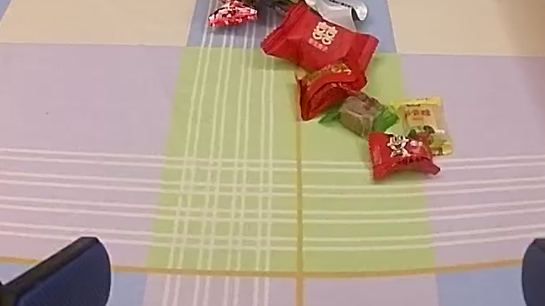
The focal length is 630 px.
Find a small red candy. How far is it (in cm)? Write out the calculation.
Location: (393, 153)
Opposite edges: (370, 156), (430, 151)
Apparent size = √((430 - 370)² + (156 - 151)²) = 60 px
Actual size ≈ 3.5 cm
Depth = focal length × actual size / apparent size = 630 × 3.5 / 60 = 36.8 cm
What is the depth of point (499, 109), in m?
0.415
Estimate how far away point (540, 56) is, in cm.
46.2
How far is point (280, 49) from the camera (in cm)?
41.2
